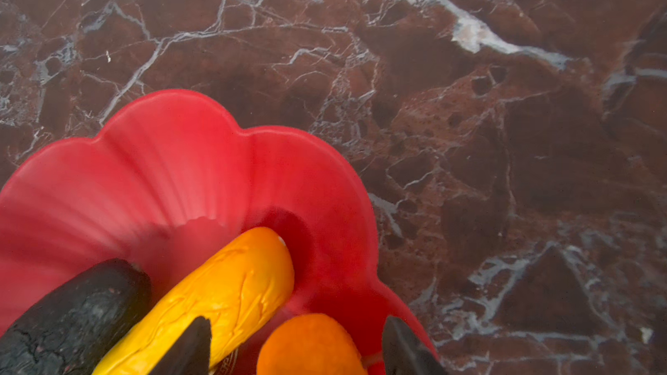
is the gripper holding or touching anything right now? it doesn't clearly have hold of anything, though a rounded orange object sits between its dark fingers.
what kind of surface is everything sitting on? it's a dark reddish-brown marble-look surface with pale veins running through it.
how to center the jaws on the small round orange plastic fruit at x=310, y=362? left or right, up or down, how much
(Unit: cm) Move 0.8 cm right and 2.2 cm down to align with the small round orange plastic fruit at x=310, y=362.
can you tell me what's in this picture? a red scalloped bowl on a brown marbled surface holds a yellow elongated object, a blackish wrinkled one and a rounded orange one, with dark gripper tips at the bottom edge.
